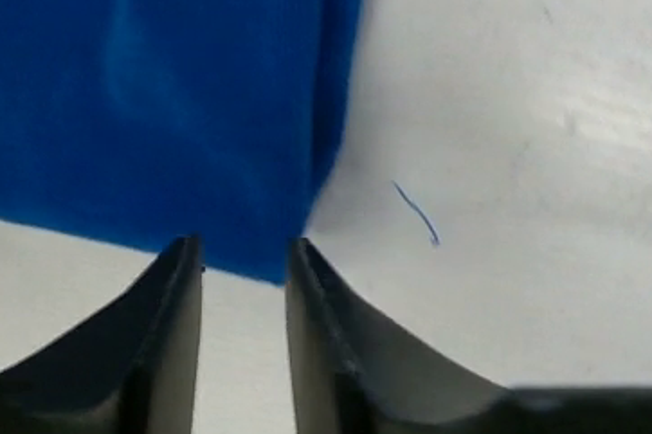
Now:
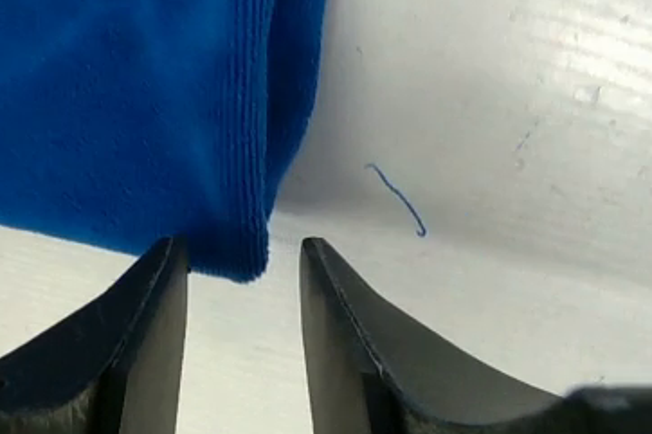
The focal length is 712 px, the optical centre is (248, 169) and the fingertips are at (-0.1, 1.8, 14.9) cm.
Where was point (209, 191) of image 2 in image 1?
[257, 209]
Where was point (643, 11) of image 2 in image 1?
[606, 58]
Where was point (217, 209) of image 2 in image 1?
[262, 224]
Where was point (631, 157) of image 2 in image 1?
[602, 174]
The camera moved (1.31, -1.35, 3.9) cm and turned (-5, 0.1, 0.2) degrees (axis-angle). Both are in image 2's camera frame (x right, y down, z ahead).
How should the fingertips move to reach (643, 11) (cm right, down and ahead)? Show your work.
In image 1: (606, 58)
Lens distortion: small
Corrected for the turn = (606, 58) rotated by (5, -0.1, -0.2) degrees = (610, -8)
Disparity in x = 610 - 643 = -33 px
Pixels from centre = 610 - 248 = 362 px
Depth = (focal length × move right - pixels from centre × move ahead) / disparity = (712 × 1.31 - 362 × 3.9) / (-33) = (932.72 - 1411.8) / (-33) = -479.08 / (-33) = 14.5 cm
Right of the camera ≈ 8.2 cm
Down from the camera ≈ -3.3 cm
Offset = (right, down, depth) - fingertips = (8.2, -3.3, 14.5) - (-0.1, 1.8, 14.9) = (8.3, -5.1, -0.4) cm
Between the fingers? no
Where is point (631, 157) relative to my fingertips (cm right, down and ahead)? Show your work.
In image 1: (602, 174)
Lens distortion: small
Corrected for the turn = (602, 174) rotated by (5, -0.1, -0.2) degrees = (602, 111)
Disparity in y = 111 - 157 = -46 px
Pixels from centre = 111 - 169 = -58 px
Depth = (focal length × move down - pixels from centre × move ahead) / disparity = (712 × (-1.35) - (-58) × 3.9) / (-46) = (-961.2 - (-226.2)) / (-46) = -735 / (-46) = 16.0 cm
Right of the camera = (x - centre x) × depth / focal length = (631 - 248) × 16.0 / 712 = 8.6 cm
Down from the camera = (y - centre y) × depth / focal length = (157 - 169) × 16.0 / 712 = -0.3 cm
Offset = (right, down, depth) - fingertips = (8.6, -0.3, 16.0) - (-0.1, 1.8, 14.9) = (8.7, -2.1, 1.1) cm
Between the fingers? no
